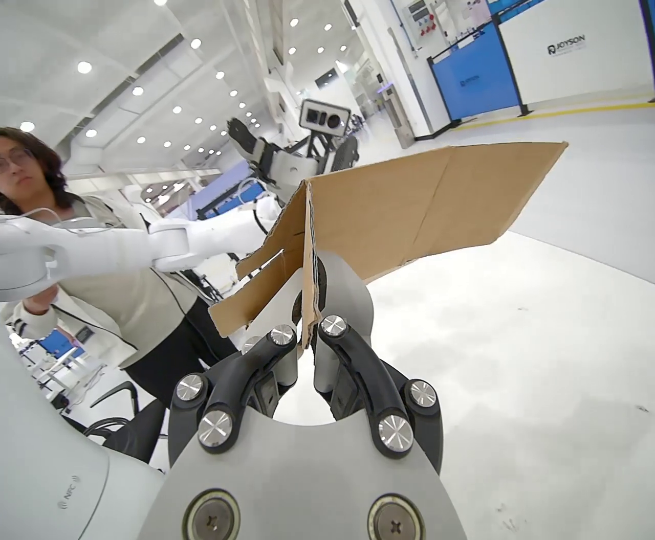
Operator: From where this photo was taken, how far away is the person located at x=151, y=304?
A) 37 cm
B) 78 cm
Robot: B
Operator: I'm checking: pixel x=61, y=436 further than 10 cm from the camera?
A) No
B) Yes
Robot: B
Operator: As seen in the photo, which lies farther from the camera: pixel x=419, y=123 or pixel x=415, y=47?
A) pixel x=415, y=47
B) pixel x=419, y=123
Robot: B
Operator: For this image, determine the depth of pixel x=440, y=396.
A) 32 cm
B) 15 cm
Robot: A
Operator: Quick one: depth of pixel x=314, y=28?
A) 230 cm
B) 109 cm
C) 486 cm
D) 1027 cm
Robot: C
